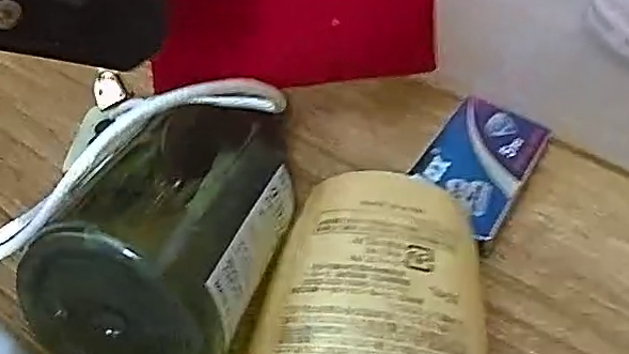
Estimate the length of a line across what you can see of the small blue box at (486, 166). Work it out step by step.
Actual size: about 2.8 cm
Edge pixels: (439, 131), (520, 192)
Size in the image = sqrt((520 - 439)^2 + (192 - 131)^2) = 101 px
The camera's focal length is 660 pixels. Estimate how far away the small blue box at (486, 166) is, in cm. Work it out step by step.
Distance from the camera = focal length * actual size / size in the image = 660 * 2.8 / 101 = 18.3 cm
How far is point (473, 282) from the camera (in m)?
0.139
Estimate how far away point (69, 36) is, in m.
0.105
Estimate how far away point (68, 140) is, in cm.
18.0
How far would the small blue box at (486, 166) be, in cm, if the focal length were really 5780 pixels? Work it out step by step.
Distance from the camera = focal length * actual size / size in the image = 5780 * 2.8 / 101 = 160.2 cm
